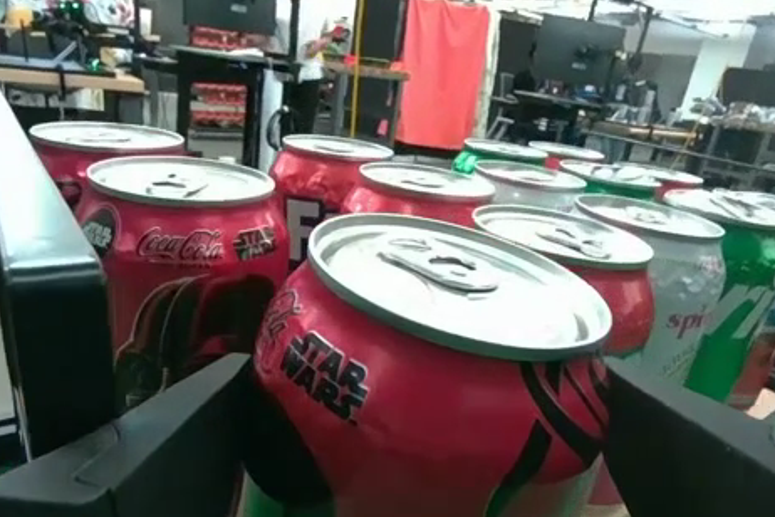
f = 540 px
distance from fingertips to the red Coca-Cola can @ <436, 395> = 1.4 inches
